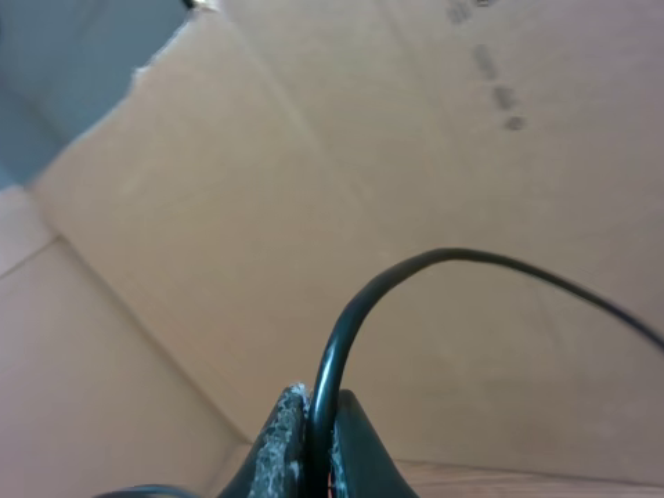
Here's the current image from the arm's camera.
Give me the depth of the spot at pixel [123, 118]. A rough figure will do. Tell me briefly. Depth: 578 mm.
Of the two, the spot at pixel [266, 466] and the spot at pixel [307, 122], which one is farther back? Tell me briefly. The spot at pixel [307, 122] is the farther one.
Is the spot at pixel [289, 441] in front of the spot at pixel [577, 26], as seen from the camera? yes
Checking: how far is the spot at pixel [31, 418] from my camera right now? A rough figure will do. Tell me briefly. I'd say 862 mm.
